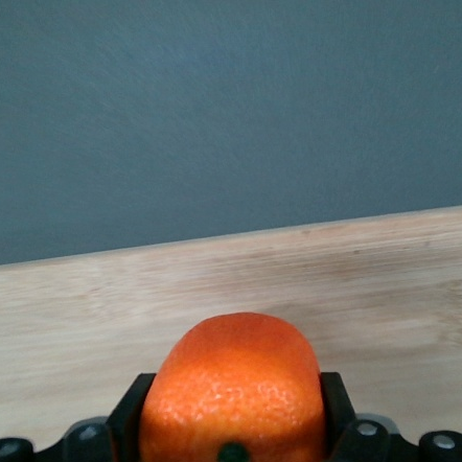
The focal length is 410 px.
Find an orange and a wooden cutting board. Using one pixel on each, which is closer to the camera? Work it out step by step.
Orange: at (233, 422), depth: about 12.0 cm
Wooden cutting board: at (435, 308), depth: about 20.8 cm
Compare the depths: 12.0 < 20.8
Answer: orange
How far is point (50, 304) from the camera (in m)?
0.21
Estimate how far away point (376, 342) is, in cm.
21.2
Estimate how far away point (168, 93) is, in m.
0.20
